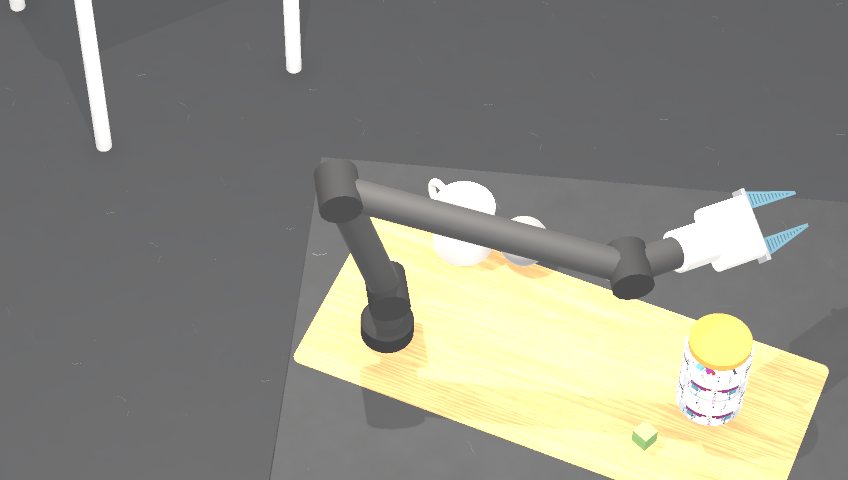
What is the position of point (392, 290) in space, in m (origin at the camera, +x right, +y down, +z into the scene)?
(-0.040, 0.064, 3.030)

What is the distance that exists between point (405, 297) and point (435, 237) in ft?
0.591

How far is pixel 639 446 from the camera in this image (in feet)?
9.968

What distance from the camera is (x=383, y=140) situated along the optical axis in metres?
4.295

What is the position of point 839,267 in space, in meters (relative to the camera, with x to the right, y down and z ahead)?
(0.554, 0.037, 3.212)

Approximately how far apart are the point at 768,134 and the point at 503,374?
1.368 meters

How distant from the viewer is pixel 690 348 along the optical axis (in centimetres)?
296.9

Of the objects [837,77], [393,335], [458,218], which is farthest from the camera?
[837,77]

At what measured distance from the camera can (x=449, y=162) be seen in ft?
14.001

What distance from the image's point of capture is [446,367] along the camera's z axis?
310.7 centimetres

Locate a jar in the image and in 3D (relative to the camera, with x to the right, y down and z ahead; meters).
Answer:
(714,369), at (0.357, 0.159, 2.957)

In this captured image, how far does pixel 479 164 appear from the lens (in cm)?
426.6

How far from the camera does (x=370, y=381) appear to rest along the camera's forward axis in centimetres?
309.2

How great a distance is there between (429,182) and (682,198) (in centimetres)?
35.0

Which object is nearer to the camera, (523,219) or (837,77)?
(523,219)

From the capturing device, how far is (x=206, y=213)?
4192 mm

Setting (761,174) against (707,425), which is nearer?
(707,425)

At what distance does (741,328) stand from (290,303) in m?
1.263
